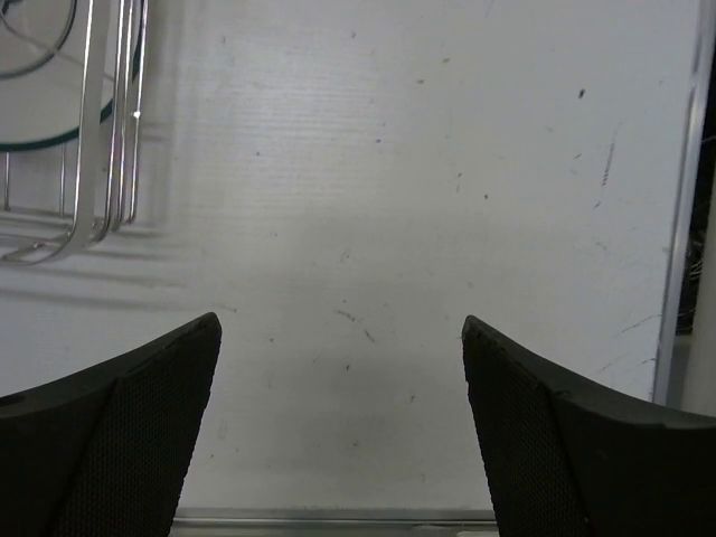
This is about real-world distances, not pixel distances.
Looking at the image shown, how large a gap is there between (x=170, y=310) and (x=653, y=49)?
36.9cm

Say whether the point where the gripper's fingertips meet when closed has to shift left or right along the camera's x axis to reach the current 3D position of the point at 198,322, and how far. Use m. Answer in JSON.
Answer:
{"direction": "left", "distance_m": 0.042}

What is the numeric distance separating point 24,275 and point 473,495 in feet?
1.128

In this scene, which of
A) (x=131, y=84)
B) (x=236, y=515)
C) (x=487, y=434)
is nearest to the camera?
(x=487, y=434)

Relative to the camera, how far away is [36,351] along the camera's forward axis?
284mm

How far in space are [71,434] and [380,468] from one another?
0.273m

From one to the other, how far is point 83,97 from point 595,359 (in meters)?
0.386

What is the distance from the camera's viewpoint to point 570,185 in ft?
0.983

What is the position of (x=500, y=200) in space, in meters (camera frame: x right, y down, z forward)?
(0.097, -0.051, 0.297)

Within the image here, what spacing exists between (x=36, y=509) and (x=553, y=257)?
0.306m

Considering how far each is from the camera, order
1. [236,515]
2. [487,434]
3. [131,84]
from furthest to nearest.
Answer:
1. [236,515]
2. [131,84]
3. [487,434]

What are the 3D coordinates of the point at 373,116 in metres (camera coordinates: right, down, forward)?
(0.010, -0.103, 0.284)

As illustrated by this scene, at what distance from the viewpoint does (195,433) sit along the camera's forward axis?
12.9 centimetres

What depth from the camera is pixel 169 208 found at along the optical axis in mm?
280

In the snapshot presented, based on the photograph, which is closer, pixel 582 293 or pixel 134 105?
pixel 134 105

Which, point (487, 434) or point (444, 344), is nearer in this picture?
point (487, 434)

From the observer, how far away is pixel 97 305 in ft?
0.930

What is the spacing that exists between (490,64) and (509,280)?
0.145 m

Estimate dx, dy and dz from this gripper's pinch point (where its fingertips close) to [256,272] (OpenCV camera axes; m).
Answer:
(-0.061, -0.018, 0.140)

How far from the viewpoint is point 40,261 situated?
0.911ft

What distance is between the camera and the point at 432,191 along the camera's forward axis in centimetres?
29.3

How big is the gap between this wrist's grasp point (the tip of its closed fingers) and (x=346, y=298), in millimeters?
147

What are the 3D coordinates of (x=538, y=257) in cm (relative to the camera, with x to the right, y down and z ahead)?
(12.5, -1.2, 30.4)

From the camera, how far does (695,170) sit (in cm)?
30.5

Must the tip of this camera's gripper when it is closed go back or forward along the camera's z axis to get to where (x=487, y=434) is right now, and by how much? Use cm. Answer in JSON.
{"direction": "back", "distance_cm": 3.1}

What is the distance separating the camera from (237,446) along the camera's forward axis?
0.303 m
